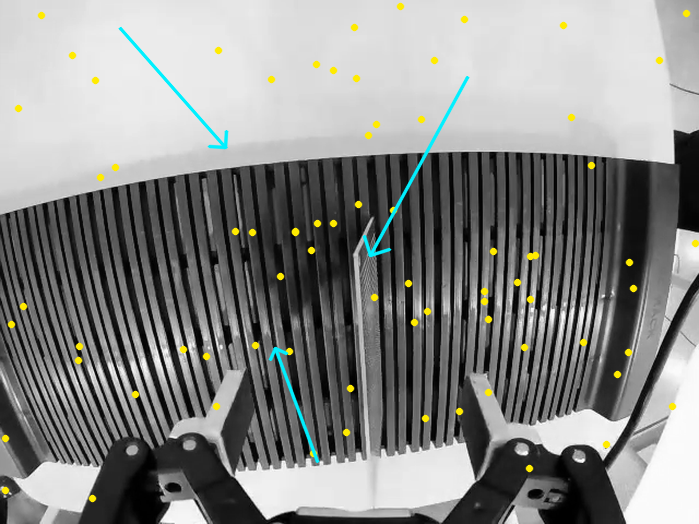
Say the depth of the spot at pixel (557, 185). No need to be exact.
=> around 0.19 m
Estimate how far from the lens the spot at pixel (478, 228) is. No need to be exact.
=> around 0.20 m
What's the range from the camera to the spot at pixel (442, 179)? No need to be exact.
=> around 0.18 m
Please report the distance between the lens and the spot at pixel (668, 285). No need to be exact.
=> around 0.19 m
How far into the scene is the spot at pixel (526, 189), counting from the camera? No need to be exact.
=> around 0.19 m
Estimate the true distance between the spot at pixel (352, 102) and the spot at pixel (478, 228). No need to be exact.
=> around 0.09 m
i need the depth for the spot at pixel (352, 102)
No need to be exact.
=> around 0.19 m
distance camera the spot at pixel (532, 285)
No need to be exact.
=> around 0.21 m
